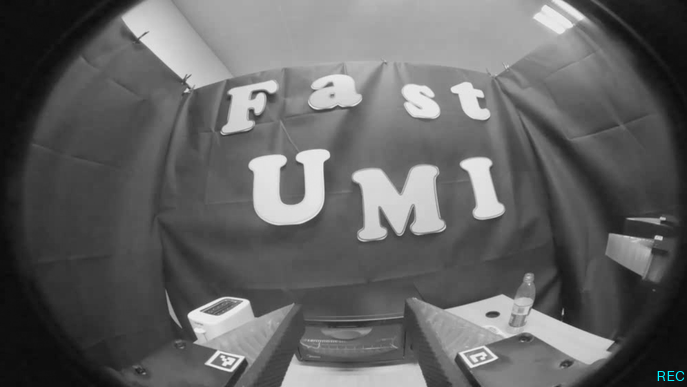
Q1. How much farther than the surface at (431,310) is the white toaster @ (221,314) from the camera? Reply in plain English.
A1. 35.0 cm farther.

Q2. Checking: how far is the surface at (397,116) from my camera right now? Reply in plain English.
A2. Close to 99.4 cm.

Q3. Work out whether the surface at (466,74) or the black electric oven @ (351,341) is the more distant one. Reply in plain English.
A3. My answer is the surface at (466,74).

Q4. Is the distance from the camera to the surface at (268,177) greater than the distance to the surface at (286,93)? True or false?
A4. False

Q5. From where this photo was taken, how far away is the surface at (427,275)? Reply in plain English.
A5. Maybe 79.7 cm.

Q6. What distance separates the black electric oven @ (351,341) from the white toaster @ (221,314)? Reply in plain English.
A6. ~37.0 cm

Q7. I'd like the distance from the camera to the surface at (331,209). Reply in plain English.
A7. Depth: 88.0 cm.

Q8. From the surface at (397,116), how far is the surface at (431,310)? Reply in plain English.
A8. I get 103.7 cm.

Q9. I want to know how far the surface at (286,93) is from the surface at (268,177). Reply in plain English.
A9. They're about 54.8 cm apart.

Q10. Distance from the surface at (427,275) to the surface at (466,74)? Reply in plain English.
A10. roughly 140.1 cm

